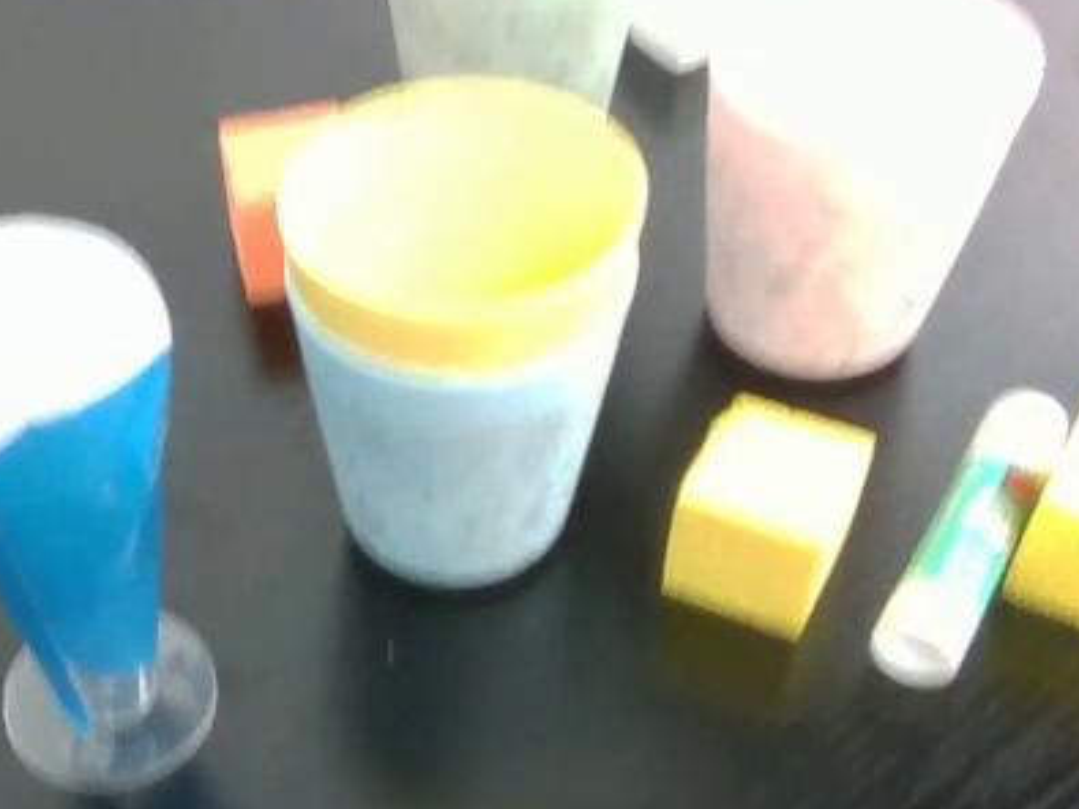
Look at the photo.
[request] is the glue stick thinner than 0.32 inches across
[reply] Nope.
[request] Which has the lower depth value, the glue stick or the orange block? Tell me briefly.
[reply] the glue stick
